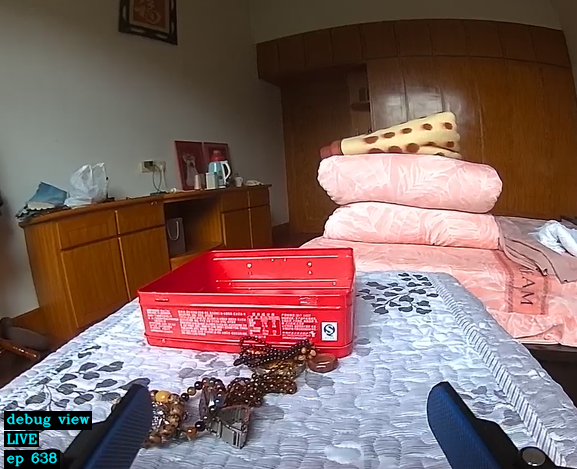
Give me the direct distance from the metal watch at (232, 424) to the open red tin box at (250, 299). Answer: ~14.1cm
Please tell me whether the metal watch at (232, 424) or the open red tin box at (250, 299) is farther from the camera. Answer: The open red tin box is the more distant one.
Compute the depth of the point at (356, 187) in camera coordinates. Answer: The depth is 116.4cm.
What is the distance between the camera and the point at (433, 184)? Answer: That's 104.2cm.
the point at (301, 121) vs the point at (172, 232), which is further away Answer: Probably the point at (301, 121).
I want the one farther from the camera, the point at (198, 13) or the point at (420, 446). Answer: The point at (198, 13) is further.
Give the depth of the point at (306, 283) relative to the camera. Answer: I'd say 54.9cm.
